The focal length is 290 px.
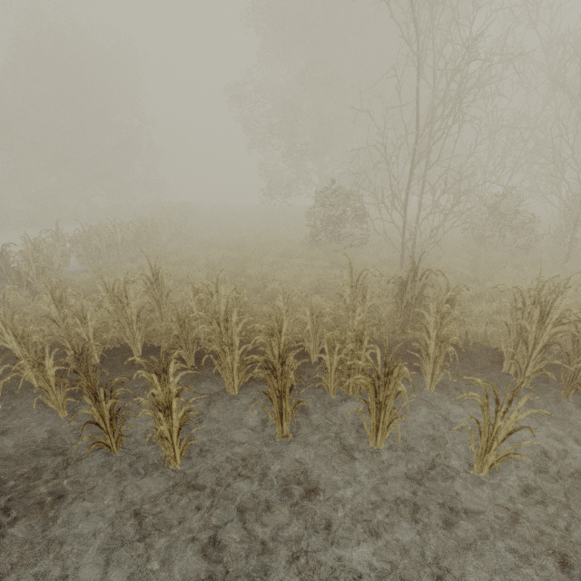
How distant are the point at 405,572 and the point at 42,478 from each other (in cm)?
447

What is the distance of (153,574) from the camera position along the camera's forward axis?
287 centimetres

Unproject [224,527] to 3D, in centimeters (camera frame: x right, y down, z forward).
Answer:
(-73, 264, 323)

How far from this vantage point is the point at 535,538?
3.06 meters

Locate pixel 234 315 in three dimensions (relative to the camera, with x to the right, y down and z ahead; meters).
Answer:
(-0.91, 0.41, 4.72)

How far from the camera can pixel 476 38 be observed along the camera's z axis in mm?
7672

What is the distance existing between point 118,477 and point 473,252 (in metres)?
12.8

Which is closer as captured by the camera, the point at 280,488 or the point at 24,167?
the point at 280,488

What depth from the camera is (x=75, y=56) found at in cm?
2473

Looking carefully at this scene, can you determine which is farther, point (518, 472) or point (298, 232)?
point (298, 232)

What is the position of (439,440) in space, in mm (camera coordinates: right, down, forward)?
(2151, 2164, 4184)

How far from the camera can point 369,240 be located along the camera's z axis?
14.2 m

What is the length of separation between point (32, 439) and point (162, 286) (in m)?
3.34

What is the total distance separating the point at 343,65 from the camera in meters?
23.0

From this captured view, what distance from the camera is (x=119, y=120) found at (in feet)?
91.7

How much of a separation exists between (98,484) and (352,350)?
3883 mm

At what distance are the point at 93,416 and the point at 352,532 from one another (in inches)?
134

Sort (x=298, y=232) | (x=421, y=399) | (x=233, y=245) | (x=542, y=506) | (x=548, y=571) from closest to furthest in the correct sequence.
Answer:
1. (x=548, y=571)
2. (x=542, y=506)
3. (x=421, y=399)
4. (x=233, y=245)
5. (x=298, y=232)

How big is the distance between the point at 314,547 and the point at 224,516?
1.05 m

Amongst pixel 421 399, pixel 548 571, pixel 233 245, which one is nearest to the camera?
pixel 548 571

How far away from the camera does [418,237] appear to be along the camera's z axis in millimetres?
15242

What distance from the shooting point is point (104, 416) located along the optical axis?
152 inches

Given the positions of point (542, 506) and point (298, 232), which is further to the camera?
point (298, 232)
